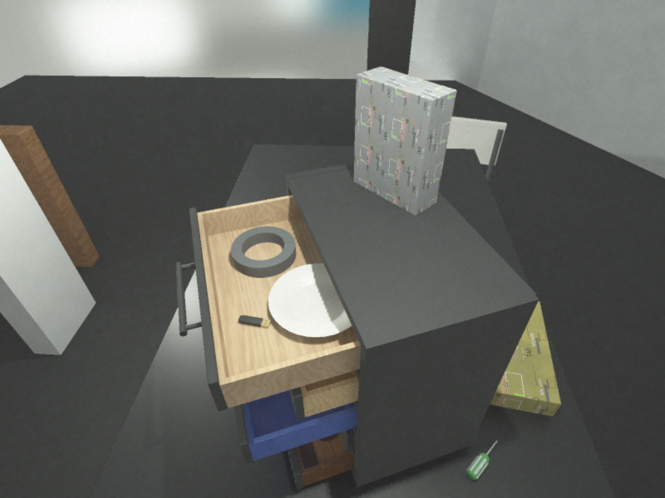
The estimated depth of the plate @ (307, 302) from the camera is 65.5 centimeters.
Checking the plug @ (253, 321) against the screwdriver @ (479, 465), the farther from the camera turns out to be the screwdriver.
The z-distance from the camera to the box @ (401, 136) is 63.9 centimeters.
